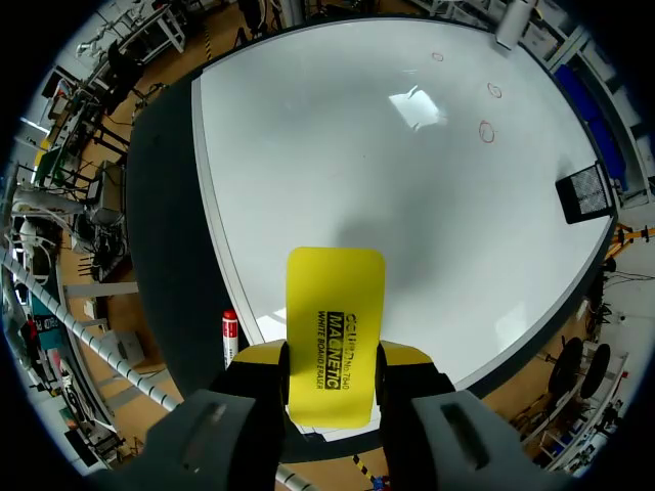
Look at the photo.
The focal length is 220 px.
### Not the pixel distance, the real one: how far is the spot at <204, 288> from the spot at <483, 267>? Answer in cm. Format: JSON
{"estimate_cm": 29.9}

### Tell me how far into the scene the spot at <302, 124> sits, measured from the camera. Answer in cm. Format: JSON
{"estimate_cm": 20.6}

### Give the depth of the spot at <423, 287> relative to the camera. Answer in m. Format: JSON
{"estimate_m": 0.190}

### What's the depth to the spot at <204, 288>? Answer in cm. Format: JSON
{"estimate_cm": 20.0}

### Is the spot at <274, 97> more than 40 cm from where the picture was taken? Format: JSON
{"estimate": false}

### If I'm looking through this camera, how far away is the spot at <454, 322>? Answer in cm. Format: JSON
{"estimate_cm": 18.6}

